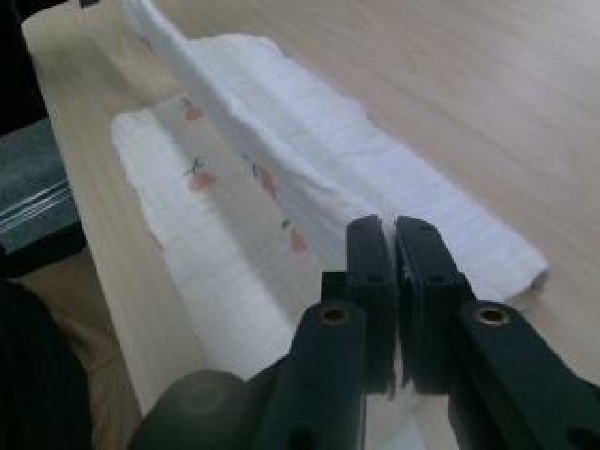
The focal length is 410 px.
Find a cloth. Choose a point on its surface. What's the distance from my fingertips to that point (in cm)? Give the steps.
Where the fingertips would meet: at (383, 255), depth: about 11.2 cm
Cloth: at (259, 160), depth: about 18.8 cm
Ahead = object depth - fingertip depth = 18.8 - 11.2 = 7.6 cm
Right of the fingertips: about -5.1 cm
Down from the fingertips: about -3.9 cm
Straight-line distance = sqrt(ahead^2 + right^2 + down^2) = sqrt(7.6^2 + (-5.1)^2 + (-3.9)^2) = 9.9 cm
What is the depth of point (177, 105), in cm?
29.9
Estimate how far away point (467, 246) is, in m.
0.183
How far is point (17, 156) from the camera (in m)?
1.426
